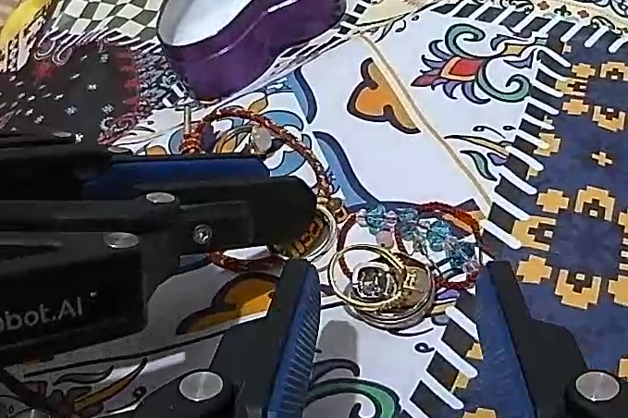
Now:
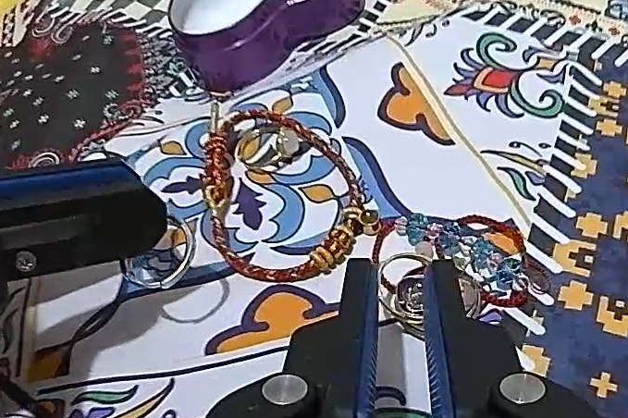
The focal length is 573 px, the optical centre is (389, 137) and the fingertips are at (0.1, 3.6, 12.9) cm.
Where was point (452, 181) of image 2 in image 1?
[415, 167]
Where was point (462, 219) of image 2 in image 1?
[422, 205]
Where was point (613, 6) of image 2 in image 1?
out of view
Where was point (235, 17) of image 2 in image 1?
[218, 26]
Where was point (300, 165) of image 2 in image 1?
[272, 161]
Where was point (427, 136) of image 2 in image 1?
[394, 126]
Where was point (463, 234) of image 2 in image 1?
[421, 218]
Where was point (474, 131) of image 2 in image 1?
[439, 118]
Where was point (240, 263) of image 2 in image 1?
[216, 254]
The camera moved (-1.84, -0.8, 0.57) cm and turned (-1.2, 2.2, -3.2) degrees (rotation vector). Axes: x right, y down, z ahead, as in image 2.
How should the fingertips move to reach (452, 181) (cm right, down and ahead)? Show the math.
In image 1: (415, 167)
Lens distortion: small
Corrected for the turn = (415, 167) rotated by (1.2, -2.2, 3.2) degrees = (392, 156)
Parallax in x = 392 − 452 = -60 px
Pixels from centre = 392 − 389 = 3 px
Depth = (focal length × move right − pixels from centre × move ahead) ÷ parallax = (573 × (-1.84) − 3 × 0.57) ÷ (-60) = (-1054.32 − 1.71) ÷ (-60) = -1056.03 ÷ (-60) = 17.6 cm
Right of the camera = (x − centre x) × depth ÷ focal length = (452 − 389) × 17.6 ÷ 573 = 1.9 cm
Down from the camera = (y − centre y) × depth ÷ focal length = (181 − 137) × 17.6 ÷ 573 = 1.4 cm
From the fingertips = (right, down, depth) − fingertips = (1.9, 1.4, 17.6) − (0.1, 3.6, 12.9) = (1.8, -2.2, 4.7) cm
If I closed now, would that point be between the fingertips? no
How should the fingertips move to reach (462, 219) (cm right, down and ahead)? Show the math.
In image 1: (422, 205)
Lens distortion: small
Corrected for the turn = (422, 205) rotated by (1.2, -2.2, 3.2) degrees = (396, 194)
Parallax in x = 396 − 462 = -66 px
Pixels from centre = 396 − 389 = 7 px
Depth = (focal length × move right − pixels from centre × move ahead) ÷ parallax = (573 × (-1.84) − 7 × 0.57) ÷ (-66) = (-1054.32 − 3.99) ÷ (-66) = -1058.31 ÷ (-66) = 16.0 cm
Right of the camera = (x − centre x) × depth ÷ focal length = (462 − 389) × 16.0 ÷ 573 = 2.0 cm
Down from the camera = (y − centre y) × depth ÷ focal length = (219 − 137) × 16.0 ÷ 573 = 2.3 cm
From the fingertips = (right, down, depth) − fingertips = (2.0, 2.3, 16.0) − (0.1, 3.6, 12.9) = (1.9, -1.3, 3.1) cm
If I closed now, would that point be between the fingertips? no
